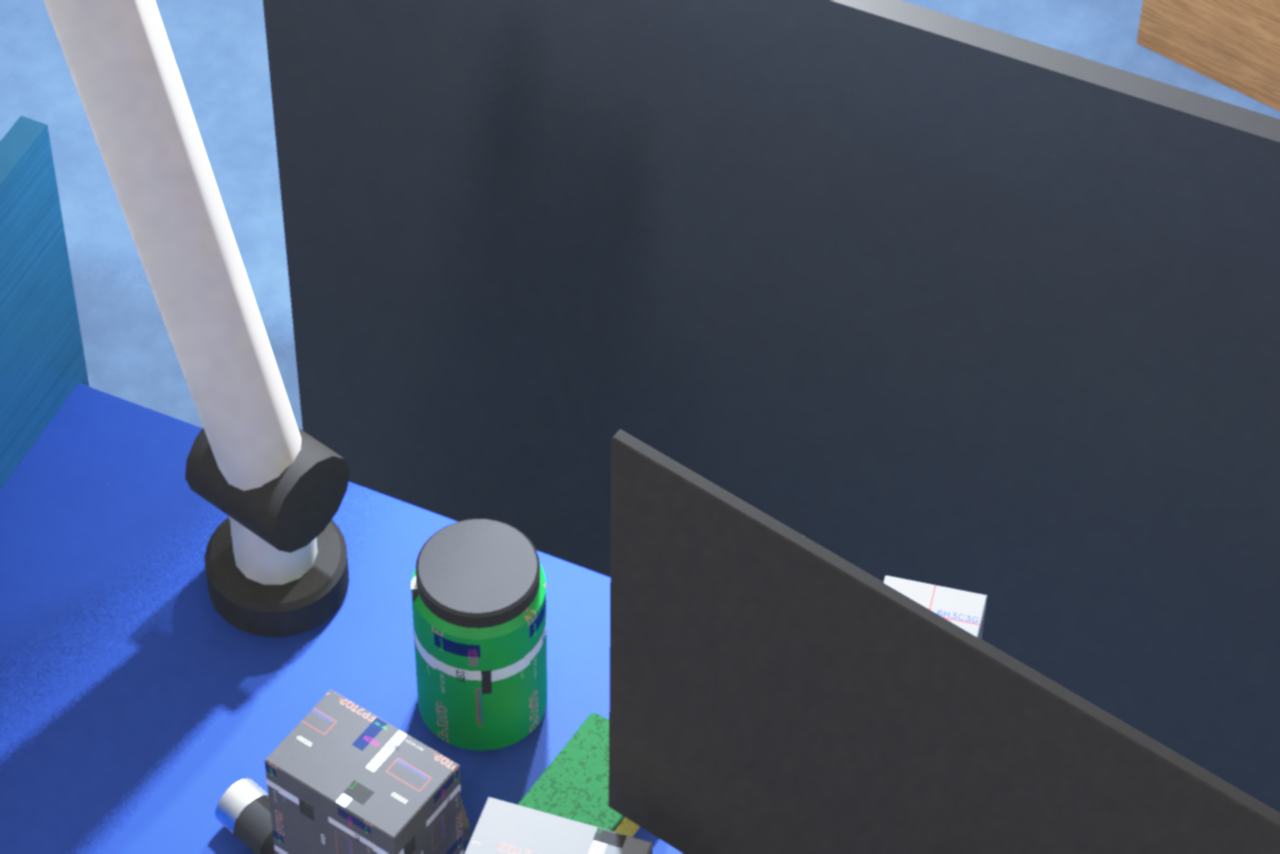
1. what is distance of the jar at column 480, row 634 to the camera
7.4 feet
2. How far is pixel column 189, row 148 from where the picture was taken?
6.7 feet
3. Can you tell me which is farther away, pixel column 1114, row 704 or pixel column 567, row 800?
Pixel column 1114, row 704
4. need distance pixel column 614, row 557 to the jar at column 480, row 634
0.9 feet
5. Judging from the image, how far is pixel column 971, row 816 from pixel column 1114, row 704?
3.1 feet
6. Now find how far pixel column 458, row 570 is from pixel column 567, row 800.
0.5 feet
